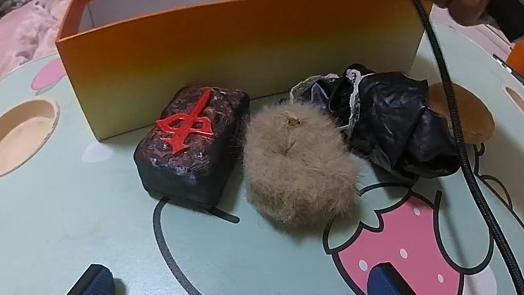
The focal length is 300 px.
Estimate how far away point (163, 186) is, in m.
0.125
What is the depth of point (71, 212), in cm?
13.1
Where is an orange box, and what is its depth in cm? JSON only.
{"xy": [148, 31], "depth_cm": 12.1}
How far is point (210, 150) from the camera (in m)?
0.119
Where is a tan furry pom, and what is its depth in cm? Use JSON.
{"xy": [300, 168], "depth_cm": 11.1}
